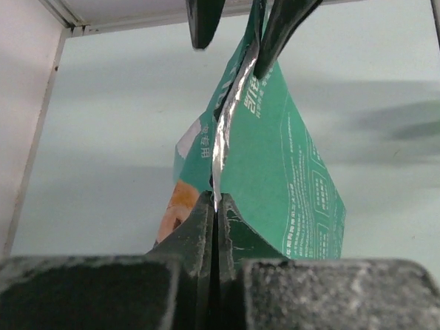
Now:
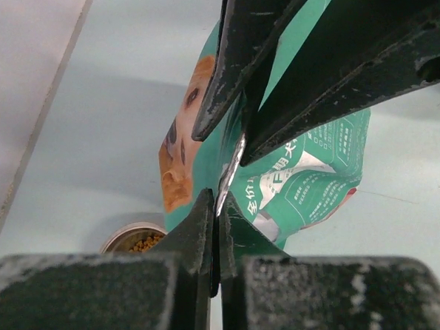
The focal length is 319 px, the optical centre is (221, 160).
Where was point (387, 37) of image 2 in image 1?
moved
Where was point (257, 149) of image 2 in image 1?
moved
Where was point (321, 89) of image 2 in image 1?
moved
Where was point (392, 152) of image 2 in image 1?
[359, 210]
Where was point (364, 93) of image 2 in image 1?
moved
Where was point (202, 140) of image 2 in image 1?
moved
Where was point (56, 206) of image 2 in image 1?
hidden
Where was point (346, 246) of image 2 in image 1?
hidden
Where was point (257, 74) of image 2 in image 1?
moved
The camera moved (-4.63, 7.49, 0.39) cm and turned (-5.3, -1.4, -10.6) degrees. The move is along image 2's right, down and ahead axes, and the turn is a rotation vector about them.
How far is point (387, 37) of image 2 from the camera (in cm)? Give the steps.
Match in image 1: it moved, so can't triangulate
Depth ≈ 6.5 cm
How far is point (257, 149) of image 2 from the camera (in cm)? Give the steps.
Match in image 1: it moved, so can't triangulate
Depth ≈ 11.1 cm
